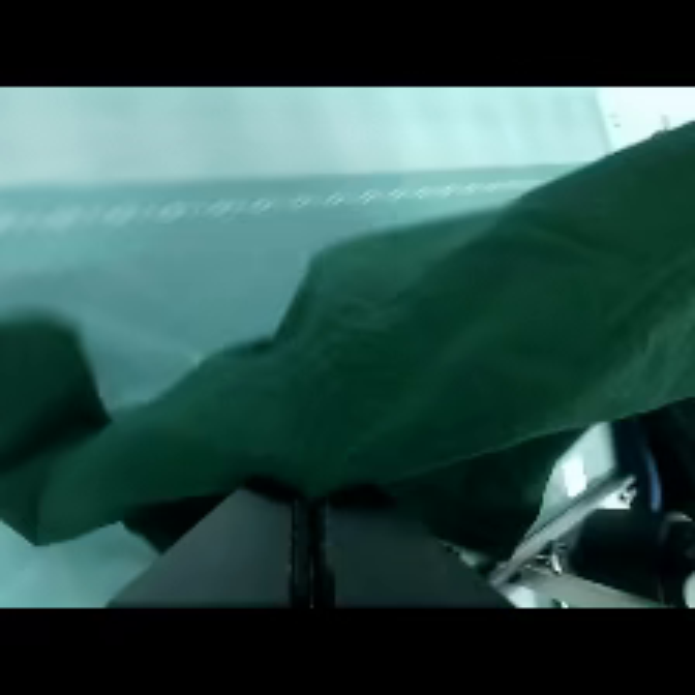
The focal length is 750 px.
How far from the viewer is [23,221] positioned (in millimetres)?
370

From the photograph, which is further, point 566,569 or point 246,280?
point 566,569

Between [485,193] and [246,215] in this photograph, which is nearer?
[246,215]

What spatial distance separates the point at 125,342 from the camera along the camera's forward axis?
0.392 metres

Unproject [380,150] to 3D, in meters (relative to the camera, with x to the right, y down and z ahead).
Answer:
(0.042, -0.158, 0.561)

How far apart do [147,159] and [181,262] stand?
0.062 meters

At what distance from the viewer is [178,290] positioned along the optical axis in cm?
42.1

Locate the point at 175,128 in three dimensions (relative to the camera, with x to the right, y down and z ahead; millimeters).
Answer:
(-89, -139, 447)

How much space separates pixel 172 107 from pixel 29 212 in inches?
4.86

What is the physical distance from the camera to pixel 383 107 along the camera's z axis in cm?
57.3

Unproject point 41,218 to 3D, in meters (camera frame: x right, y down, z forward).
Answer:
(-0.143, -0.071, 0.377)

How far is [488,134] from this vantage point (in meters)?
0.659

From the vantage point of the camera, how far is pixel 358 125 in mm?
552

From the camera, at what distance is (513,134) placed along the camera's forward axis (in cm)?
68.6

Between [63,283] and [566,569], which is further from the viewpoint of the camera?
[566,569]

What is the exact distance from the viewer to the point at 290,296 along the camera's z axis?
1.565ft

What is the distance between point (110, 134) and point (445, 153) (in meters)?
0.298

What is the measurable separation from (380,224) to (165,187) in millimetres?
175

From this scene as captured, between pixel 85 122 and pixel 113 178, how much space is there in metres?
0.033

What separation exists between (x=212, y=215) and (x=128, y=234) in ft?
0.198

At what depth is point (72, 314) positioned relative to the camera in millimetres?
375
